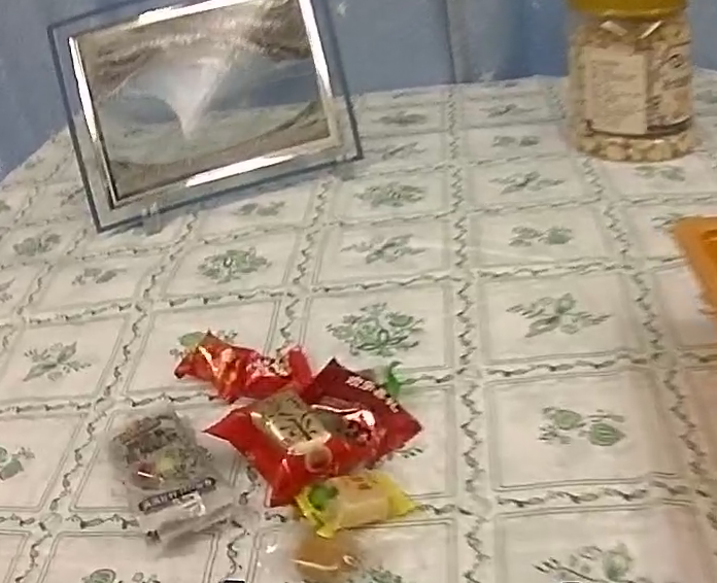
Relative to the camera, the point at (245, 113) is deeper than the point at (182, 276) by 0.086 meters.
The Euclidean distance from the point at (245, 113) to the point at (199, 253) measures 0.129 meters.
The range from the camera to the point at (543, 541) is 0.286 meters.
The point at (451, 569) is at a depth of 0.282 meters.
Of the point at (592, 439) and the point at (199, 253), the one nearer the lens is the point at (592, 439).
